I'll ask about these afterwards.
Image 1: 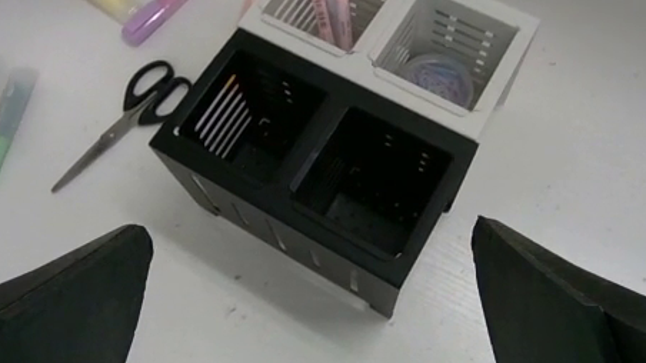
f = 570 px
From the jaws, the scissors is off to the left as seen in the photo.
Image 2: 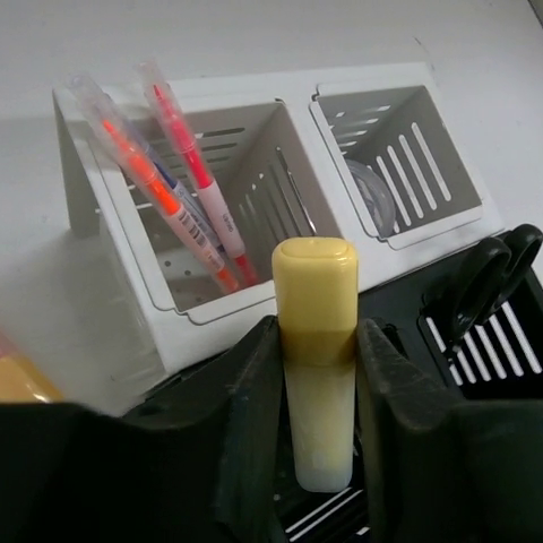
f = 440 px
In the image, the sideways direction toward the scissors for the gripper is right.
